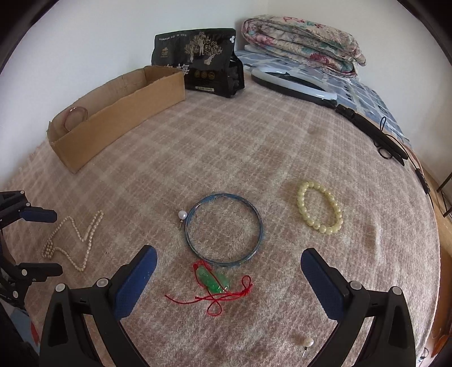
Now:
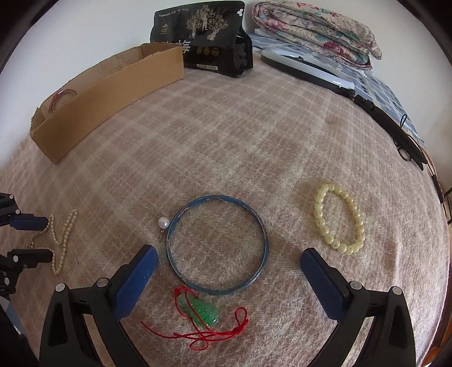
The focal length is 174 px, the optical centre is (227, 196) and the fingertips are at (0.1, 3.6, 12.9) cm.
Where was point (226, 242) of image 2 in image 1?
[231, 227]
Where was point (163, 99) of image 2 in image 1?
[170, 119]
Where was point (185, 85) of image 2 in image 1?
[187, 106]
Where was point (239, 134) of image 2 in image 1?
[235, 147]
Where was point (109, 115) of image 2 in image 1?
[122, 132]
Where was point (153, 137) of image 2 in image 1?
[166, 152]
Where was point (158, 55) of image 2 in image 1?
[163, 81]
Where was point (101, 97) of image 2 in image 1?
[114, 118]
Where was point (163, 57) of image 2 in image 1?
[168, 82]
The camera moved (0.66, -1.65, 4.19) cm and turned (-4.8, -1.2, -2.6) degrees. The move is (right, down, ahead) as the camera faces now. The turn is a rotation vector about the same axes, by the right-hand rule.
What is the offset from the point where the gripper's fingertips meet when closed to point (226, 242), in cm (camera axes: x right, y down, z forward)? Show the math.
In image 1: (231, 227)
Lens distortion: small
Corrected for the turn = (231, 227) rotated by (4.8, 1.2, 2.6) degrees = (234, 212)
Disparity in y = 212 - 242 = -30 px
Pixels from centre = 212 - 196 = 16 px
Depth = (focal length * move down - pixels from centre * move ahead) / disparity = (174 * (-1.65) - 16 * 4.19) / (-30) = (-287.1 - 67.04) / (-30) = -354.14 / (-30) = 11.8 cm
Right of the camera = (x - centre x) * depth / focal length = (226 - 227) * 11.8 / 174 = -0.1 cm
Down from the camera = (y - centre y) * depth / focal length = (242 - 196) * 11.8 / 174 = 3.1 cm
From the fingertips = (right, down, depth) - fingertips = (-0.1, 3.1, 11.8) - (0.1, 3.6, 12.9) = (-0.2, -0.5, -1.1) cm
Between the fingers? yes
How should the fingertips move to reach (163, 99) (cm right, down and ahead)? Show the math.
In image 1: (170, 119)
Lens distortion: too large to triangulate
Estimated depth ≈ 20.4 cm
Right of the camera ≈ -8.9 cm
Down from the camera ≈ -13.5 cm
From the fingertips = (right, down, depth) - fingertips = (-8.9, -13.5, 20.4) - (0.1, 3.6, 12.9) = (-9.0, -17.1, 7.5) cm
Between the fingers? no
